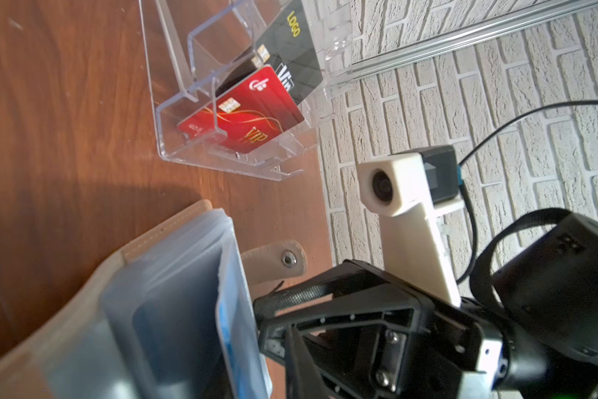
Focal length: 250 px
Picture a shutter sliding down over the image from the top. Which gets covered first: the black VIP card located at column 285, row 49 or the red VIP card located at column 258, row 111? Answer: the black VIP card
If the photo is cropped starting at the upper edge, would the black VIP card located at column 285, row 49 be removed before the red VIP card located at column 258, row 111? Answer: yes
